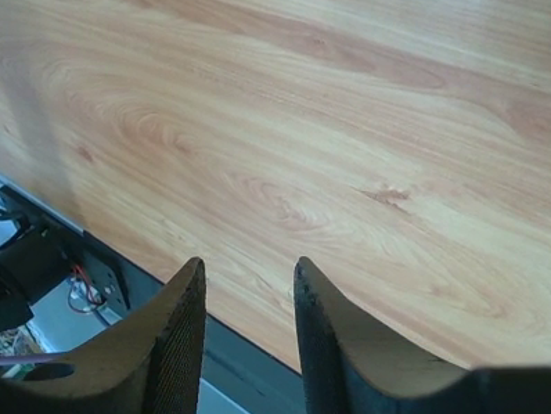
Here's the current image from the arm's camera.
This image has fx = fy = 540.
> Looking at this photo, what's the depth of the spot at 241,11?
Looks like 225 mm.
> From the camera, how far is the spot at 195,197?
The spot at 195,197 sits about 342 mm away.
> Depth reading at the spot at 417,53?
Roughly 187 mm from the viewpoint.
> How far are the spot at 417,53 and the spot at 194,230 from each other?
~222 mm
